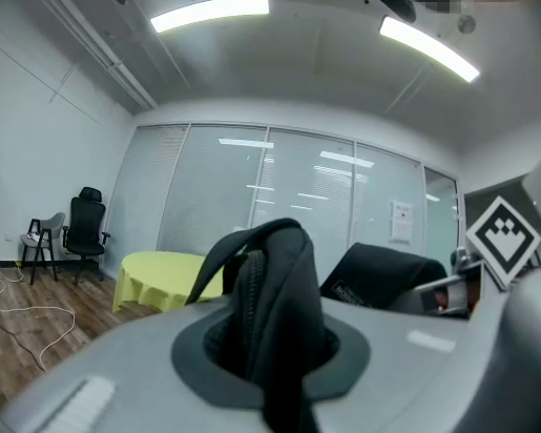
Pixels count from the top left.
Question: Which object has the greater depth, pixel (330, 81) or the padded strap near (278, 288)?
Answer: Pixel (330, 81)

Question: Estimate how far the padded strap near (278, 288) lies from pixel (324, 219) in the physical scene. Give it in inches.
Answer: 68.3 in

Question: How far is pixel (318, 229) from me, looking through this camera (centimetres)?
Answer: 169.4 cm

